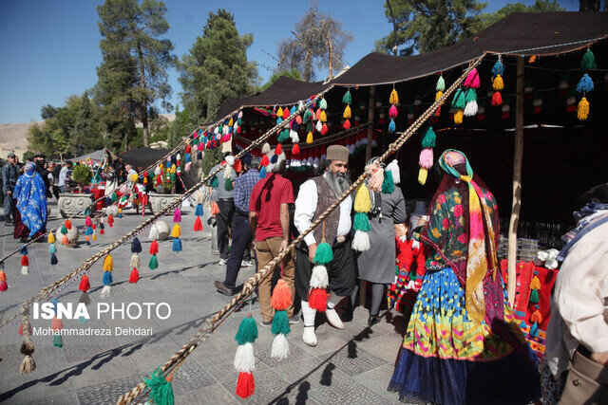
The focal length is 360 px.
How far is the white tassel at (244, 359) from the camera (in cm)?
184.1
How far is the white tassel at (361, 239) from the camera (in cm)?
274.2
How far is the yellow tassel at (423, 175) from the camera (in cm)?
303.7
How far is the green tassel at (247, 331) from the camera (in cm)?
185.5
